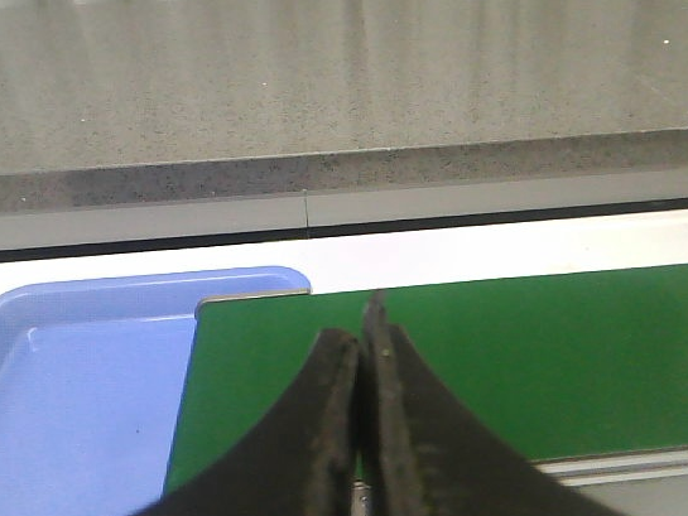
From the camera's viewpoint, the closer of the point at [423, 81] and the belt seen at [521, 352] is the belt seen at [521, 352].
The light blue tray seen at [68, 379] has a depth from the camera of 480 mm.
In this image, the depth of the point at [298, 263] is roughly 587 mm.
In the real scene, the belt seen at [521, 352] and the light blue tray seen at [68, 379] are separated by 332 mm, point to point.
